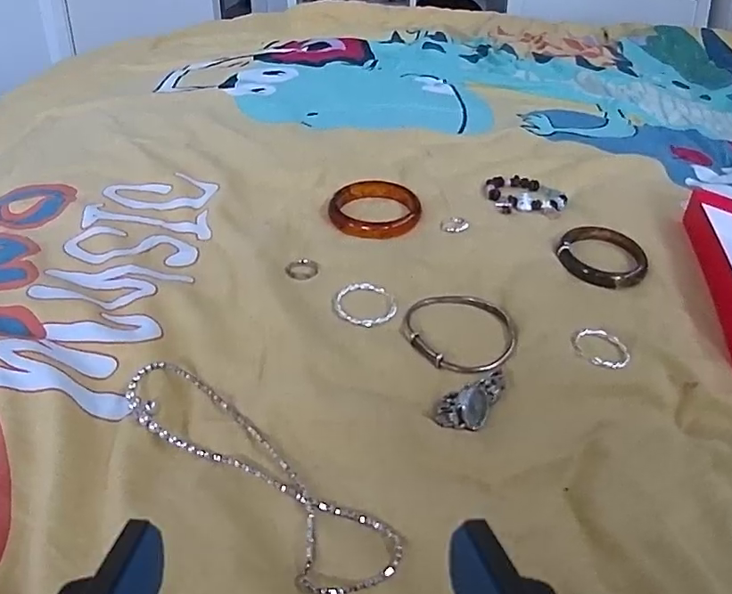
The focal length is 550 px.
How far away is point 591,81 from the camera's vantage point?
81.3cm

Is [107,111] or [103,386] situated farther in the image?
[107,111]

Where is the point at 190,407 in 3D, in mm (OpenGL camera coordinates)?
(-91, -57, -271)

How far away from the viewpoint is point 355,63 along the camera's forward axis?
807 millimetres

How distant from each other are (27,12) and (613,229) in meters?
2.463

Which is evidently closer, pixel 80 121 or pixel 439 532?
pixel 439 532

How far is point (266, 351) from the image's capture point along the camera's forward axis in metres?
0.308

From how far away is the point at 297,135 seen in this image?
1.857ft

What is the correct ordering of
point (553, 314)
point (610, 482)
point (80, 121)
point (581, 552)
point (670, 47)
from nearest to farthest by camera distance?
point (581, 552)
point (610, 482)
point (553, 314)
point (80, 121)
point (670, 47)

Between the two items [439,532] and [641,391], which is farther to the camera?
[641,391]

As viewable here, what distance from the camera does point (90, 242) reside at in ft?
1.299

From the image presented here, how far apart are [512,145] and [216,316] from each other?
388 millimetres

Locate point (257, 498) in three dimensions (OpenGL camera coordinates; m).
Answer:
(-0.048, -0.090, -0.231)

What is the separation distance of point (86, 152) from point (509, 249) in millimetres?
457

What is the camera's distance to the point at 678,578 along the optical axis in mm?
202

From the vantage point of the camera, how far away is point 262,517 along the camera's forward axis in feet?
0.731

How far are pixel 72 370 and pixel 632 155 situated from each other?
0.582 metres

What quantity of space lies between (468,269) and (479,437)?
0.154 m

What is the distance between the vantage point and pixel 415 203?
1.485 ft

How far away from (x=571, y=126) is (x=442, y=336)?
1.449 feet

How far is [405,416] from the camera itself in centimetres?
27.5

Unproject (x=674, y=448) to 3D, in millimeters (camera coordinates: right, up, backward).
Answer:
(177, -77, -267)

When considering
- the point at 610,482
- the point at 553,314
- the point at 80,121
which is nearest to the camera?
the point at 610,482
